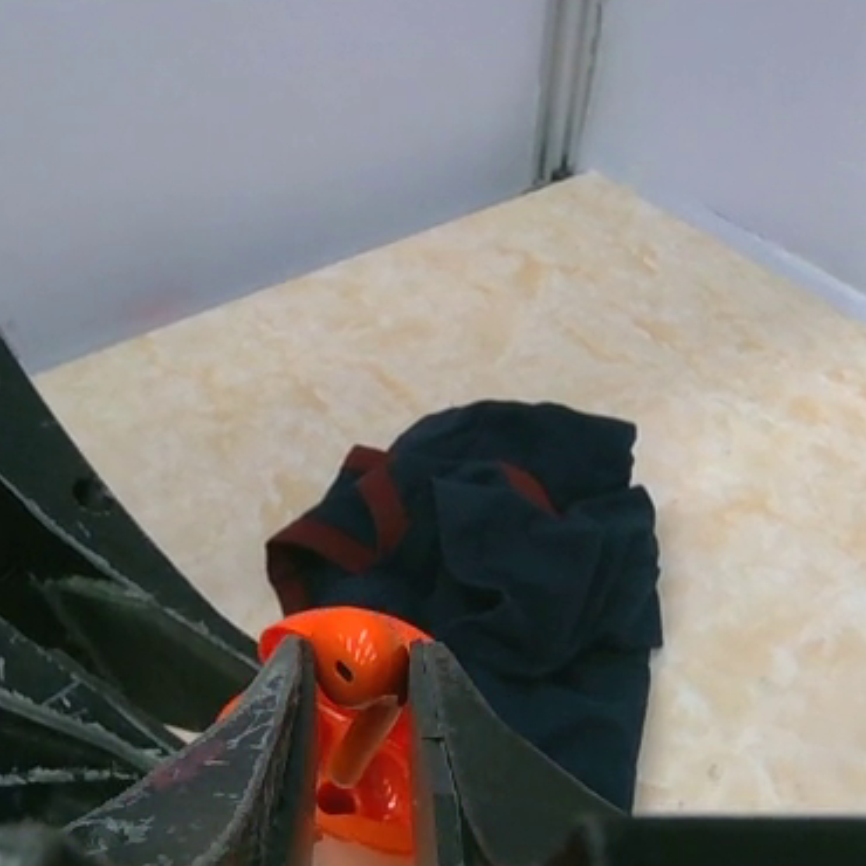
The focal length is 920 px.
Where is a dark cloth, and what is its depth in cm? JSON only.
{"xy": [499, 527], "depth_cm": 44.8}
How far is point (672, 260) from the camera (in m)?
0.730
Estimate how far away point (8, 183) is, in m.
0.616
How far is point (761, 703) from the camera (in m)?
0.454
